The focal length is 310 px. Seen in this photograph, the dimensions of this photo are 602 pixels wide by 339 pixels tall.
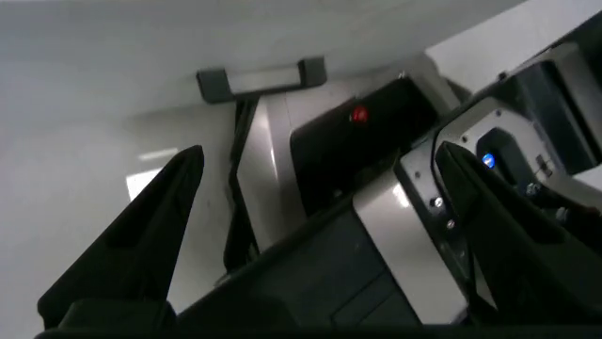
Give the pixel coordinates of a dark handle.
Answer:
(215, 87)

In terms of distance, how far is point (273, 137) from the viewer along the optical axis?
1.359ft

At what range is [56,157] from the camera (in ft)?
1.807

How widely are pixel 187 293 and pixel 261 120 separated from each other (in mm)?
443

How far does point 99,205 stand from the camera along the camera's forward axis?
1.889 ft

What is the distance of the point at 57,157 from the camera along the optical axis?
55.1cm

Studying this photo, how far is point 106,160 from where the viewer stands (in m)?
0.577

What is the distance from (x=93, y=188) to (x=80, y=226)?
0.247 ft

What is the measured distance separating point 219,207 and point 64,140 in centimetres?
30.5

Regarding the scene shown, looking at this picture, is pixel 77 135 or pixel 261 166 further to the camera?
pixel 77 135

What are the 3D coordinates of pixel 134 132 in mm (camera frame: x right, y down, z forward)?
(-318, -83, 594)

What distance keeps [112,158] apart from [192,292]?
12.43 inches

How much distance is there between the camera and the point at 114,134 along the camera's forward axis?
586mm

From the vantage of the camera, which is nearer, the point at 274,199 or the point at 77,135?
the point at 274,199

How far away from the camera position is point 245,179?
16.19 inches

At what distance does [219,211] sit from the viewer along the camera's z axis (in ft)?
2.126

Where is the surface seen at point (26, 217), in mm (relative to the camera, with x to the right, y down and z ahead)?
(-476, 73, 538)
